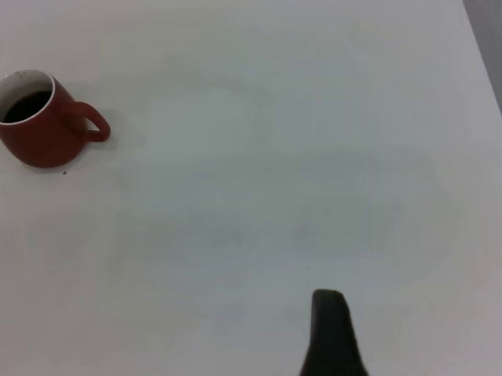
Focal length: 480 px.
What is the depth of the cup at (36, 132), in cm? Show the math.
Real size ≈ 10.1 cm
Opposite edges: (17, 158), (68, 91)
Size in pixels = √((68 − 17)² + (158 − 91)²) = 84 px
Depth = focal length × real size / size in pixels = 480 × 10.1 / 84 = 57.7 cm
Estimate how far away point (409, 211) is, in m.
0.533
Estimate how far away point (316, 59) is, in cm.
65.6
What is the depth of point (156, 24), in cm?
70.7
